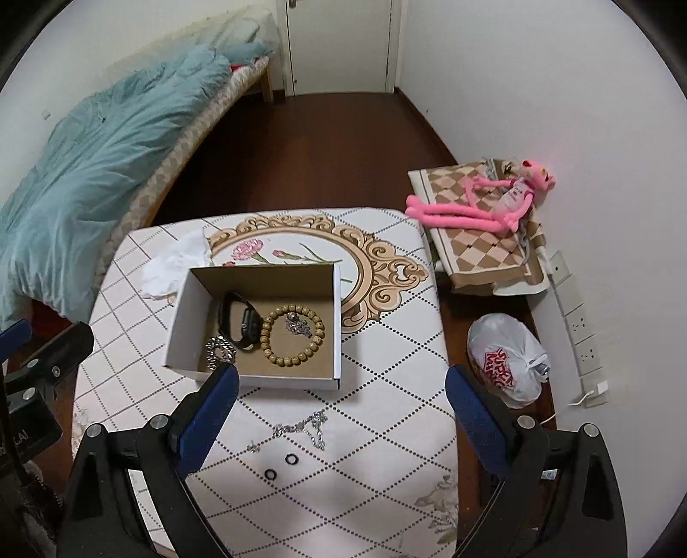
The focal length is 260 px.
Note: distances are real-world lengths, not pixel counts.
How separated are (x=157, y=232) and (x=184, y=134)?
18.47 inches

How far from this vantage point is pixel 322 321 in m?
0.314

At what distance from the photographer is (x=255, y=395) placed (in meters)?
0.272

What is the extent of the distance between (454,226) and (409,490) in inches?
26.64

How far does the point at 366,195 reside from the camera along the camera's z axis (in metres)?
1.077

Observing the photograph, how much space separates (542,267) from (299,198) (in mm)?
951

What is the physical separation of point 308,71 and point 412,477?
2.448 meters

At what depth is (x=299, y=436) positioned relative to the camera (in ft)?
0.823

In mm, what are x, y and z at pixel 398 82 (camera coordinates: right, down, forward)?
(485, -1787, 1690)

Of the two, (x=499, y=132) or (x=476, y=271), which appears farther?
(x=499, y=132)

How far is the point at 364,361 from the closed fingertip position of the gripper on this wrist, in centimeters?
17.1

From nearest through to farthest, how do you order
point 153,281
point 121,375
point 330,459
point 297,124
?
point 330,459, point 121,375, point 153,281, point 297,124

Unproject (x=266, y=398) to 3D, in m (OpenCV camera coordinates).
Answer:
(-0.083, 0.119, 0.271)

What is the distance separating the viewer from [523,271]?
624mm

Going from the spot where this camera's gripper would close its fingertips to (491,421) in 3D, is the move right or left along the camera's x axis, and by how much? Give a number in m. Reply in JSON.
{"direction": "right", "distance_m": 0.048}

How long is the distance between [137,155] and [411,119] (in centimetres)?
171.3

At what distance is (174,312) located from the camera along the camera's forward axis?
0.243 meters

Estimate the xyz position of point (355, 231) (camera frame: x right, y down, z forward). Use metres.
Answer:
(0.021, -0.090, 0.387)

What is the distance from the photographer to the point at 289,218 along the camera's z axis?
15.84 inches

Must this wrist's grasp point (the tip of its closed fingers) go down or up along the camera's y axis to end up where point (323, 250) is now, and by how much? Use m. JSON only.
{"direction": "up", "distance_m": 0.096}

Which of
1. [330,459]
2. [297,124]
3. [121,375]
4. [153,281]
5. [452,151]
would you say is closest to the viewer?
[330,459]

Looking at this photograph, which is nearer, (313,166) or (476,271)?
(476,271)

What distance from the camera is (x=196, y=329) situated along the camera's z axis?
0.286m

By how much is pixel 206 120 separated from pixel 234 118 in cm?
112.6

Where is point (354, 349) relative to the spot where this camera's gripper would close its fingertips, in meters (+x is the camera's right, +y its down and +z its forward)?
(0.014, 0.030, 0.171)

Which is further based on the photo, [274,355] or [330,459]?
[274,355]

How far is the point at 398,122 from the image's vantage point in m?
1.484
